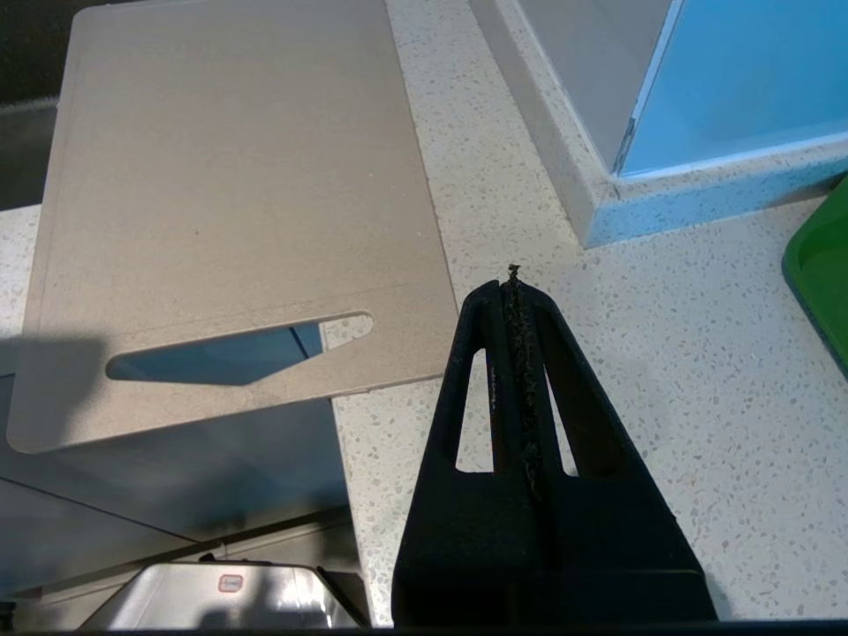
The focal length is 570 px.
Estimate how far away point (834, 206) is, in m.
0.34
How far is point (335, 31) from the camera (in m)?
0.46
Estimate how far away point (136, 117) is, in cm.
41.1
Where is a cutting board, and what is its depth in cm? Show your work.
Location: (230, 202)
Edge pixels: (38, 235), (421, 162)
Span in the image = √((421 − 38)² + (235 − 162)²) = 390 px
Actual span ≈ 25.2 cm
Depth = focal length × actual span / span in the image = 570 × 25.2 / 390 = 36.8 cm
